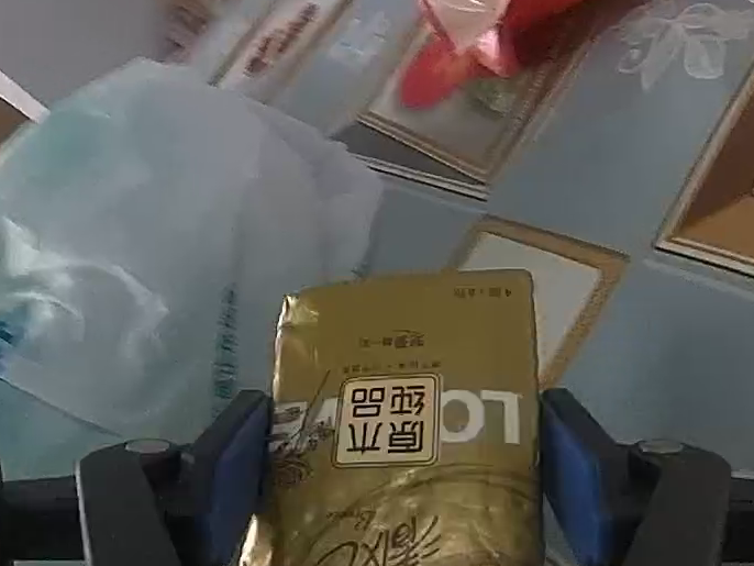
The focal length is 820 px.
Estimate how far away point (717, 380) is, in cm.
14.5
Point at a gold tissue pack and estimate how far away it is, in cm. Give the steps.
Position in the image: (406, 459)
Opposite edges: (270, 451), (535, 445)
Apparent size = sqrt((535 - 270)^2 + (451 - 445)^2) = 265 px
Actual size: about 3.9 cm
Depth = focal length * actual size / apparent size = 820 * 3.9 / 265 = 12.1 cm
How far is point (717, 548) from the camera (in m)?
0.069
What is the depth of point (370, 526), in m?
0.106
